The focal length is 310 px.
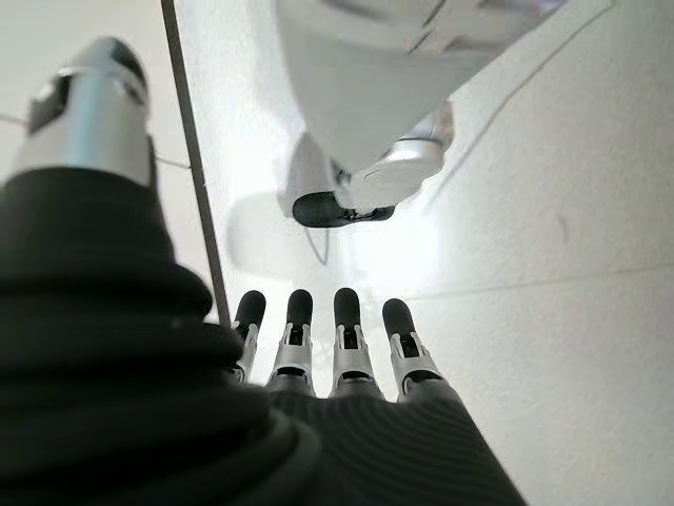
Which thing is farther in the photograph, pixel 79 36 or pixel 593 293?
pixel 593 293

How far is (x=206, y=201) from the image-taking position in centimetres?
56.7

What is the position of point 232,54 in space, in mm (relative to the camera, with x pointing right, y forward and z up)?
(-135, 545, 347)

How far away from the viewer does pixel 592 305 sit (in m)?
0.534

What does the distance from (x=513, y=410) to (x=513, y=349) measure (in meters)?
0.116

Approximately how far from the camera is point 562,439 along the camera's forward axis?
566 mm

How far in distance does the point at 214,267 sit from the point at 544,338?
59.3 cm

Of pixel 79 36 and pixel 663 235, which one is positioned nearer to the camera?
pixel 79 36

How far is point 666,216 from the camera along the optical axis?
1.640 ft

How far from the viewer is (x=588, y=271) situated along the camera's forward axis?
1.737 feet

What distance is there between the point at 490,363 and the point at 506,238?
22.5 centimetres

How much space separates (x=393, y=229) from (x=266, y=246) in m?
0.231

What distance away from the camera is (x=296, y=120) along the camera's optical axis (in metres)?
0.551

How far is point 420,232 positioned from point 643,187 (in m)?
0.360

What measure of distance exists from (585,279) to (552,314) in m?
0.078

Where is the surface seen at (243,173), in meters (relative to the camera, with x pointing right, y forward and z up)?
(-0.121, 0.568, 0.147)

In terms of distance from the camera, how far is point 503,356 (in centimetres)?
56.2

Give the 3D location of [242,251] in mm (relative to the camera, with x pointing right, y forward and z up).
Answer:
(-127, 586, 6)

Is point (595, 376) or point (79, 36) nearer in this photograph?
point (79, 36)

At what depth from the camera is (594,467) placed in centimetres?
56.4

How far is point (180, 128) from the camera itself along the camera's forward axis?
48.8 centimetres
